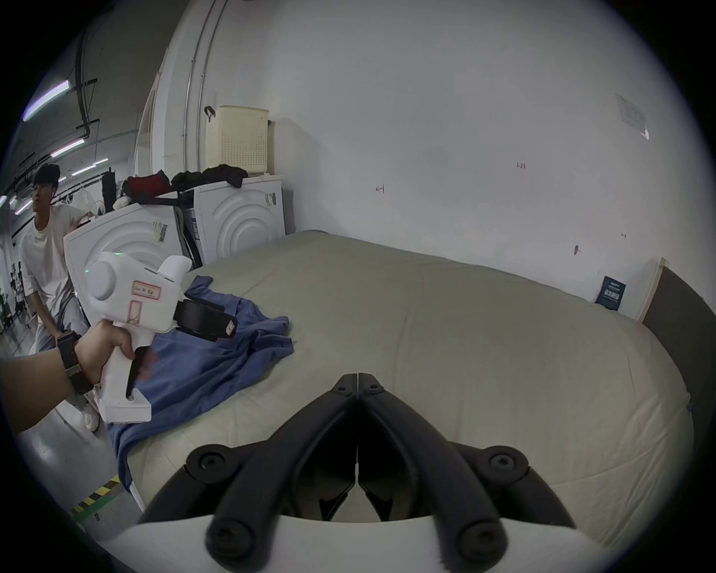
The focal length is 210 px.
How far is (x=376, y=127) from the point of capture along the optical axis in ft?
2.74

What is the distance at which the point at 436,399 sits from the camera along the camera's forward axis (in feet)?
0.92

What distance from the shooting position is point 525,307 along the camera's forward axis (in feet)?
1.65

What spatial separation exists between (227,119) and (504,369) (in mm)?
1580

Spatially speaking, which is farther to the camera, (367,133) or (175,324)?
(367,133)

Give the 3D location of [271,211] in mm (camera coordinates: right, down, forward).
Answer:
(-502, -436, 1114)

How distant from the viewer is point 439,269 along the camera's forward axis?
725 millimetres

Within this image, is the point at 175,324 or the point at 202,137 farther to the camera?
the point at 202,137

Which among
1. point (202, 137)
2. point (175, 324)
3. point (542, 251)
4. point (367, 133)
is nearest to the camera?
point (175, 324)

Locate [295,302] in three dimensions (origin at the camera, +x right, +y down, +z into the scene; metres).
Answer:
(-0.158, 0.039, 0.516)

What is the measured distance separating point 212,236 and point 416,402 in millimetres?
1042

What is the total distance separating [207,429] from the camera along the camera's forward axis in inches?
8.28

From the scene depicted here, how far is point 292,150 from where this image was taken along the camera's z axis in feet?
3.70

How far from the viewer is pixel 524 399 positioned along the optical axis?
25.2cm

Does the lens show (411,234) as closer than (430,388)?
No

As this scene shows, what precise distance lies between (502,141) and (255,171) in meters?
1.35

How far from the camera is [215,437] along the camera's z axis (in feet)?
0.67

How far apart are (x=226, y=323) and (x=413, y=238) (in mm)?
897

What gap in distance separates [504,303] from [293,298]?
59.5 centimetres

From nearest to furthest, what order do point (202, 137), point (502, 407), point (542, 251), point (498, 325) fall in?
point (502, 407) → point (498, 325) → point (542, 251) → point (202, 137)

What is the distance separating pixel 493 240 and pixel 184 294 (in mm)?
1017

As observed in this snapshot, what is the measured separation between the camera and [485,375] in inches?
12.30

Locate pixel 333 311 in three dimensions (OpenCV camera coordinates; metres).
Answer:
(-0.058, 0.057, 0.487)
